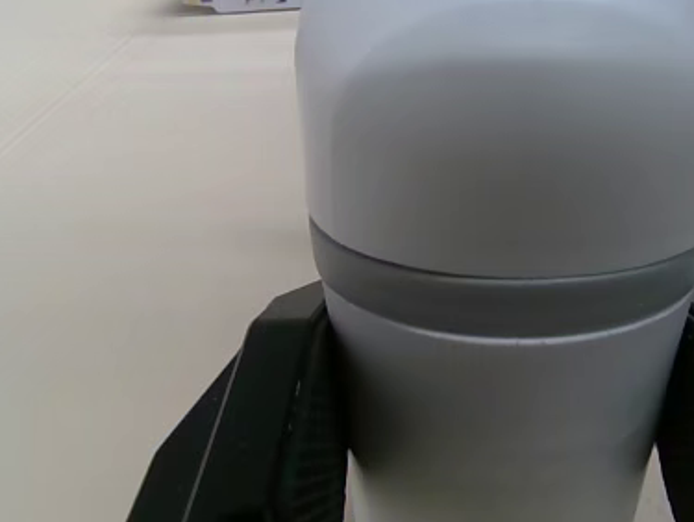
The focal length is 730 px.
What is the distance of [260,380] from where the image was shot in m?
0.070

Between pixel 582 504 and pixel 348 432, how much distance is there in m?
0.028

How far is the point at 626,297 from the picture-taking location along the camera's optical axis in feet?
0.210

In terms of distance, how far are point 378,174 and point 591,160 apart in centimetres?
1.8

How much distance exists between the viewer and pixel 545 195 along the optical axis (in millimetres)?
60

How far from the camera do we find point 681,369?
0.249 ft

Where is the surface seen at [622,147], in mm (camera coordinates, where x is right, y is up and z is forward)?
(23, 10, 58)

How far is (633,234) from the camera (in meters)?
0.061

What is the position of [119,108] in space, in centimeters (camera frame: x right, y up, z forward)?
(-9.7, 6.6, 32.4)

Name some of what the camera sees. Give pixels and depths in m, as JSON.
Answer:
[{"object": "soap case", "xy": [520, 187], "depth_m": 0.060}]

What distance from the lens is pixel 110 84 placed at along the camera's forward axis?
1.143 feet

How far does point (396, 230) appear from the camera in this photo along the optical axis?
6.4 centimetres

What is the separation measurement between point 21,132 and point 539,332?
29.5 cm

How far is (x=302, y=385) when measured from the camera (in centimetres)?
6.9
